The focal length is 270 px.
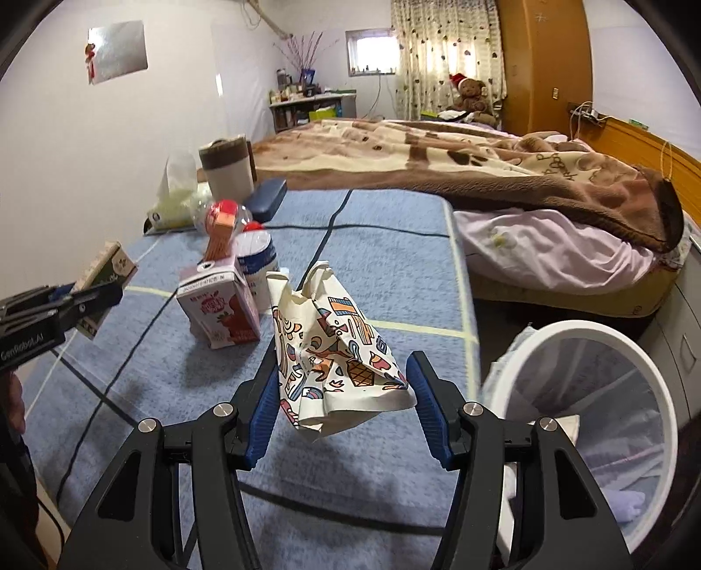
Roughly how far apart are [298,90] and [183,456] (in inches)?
111.67

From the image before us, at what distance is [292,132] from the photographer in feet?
4.053

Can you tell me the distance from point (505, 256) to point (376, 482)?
0.485 metres

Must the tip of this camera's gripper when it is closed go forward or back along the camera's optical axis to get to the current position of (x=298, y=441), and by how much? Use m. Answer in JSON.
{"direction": "forward", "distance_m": 0.028}

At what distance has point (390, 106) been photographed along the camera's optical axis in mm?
2151

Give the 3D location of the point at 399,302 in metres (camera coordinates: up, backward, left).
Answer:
(-0.011, -0.242, -0.050)

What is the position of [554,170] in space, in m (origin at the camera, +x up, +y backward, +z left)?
(0.410, -0.642, -0.721)

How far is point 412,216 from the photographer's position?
363 millimetres

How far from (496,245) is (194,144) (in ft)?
5.926

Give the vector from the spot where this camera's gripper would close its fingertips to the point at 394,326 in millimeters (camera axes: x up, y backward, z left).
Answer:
(7, -93, -41)

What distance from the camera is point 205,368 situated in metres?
0.205

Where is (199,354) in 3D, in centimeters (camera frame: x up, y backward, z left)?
(-5.8, -21.6, 13.2)

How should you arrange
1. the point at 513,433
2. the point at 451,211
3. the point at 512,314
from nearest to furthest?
the point at 513,433 → the point at 451,211 → the point at 512,314

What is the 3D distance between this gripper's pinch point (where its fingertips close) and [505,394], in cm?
12.1

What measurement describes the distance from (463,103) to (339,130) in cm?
155.5

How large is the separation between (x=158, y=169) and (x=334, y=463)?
1702mm

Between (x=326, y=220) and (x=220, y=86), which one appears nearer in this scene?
(x=326, y=220)

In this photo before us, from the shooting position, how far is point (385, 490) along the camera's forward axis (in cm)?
12.7

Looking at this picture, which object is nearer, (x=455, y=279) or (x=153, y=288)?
(x=455, y=279)

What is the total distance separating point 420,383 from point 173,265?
1.225 ft

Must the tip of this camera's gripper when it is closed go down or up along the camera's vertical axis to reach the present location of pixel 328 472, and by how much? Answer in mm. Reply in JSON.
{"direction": "down", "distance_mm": 76}

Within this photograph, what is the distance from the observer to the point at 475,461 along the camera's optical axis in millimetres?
53

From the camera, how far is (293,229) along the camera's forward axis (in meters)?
0.365

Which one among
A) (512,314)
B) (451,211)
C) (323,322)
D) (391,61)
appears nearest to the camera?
(323,322)

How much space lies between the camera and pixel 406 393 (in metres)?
0.095

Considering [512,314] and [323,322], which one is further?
[512,314]

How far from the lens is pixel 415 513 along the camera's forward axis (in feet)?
0.370
